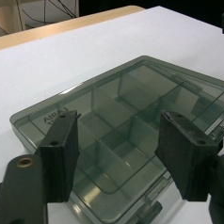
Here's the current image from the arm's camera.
> Estimate depth: the surface at (222,166). Use m. No need to be exact. Number only.
0.07
> At what distance from the camera does the surface at (37,89) appear? Use m. No need to be exact. Number only.
0.36
> If you measured straight from the surface at (37,89) to the surface at (29,37) with a ruler, what would you get? Use m. No need to be exact. Number only.
0.40
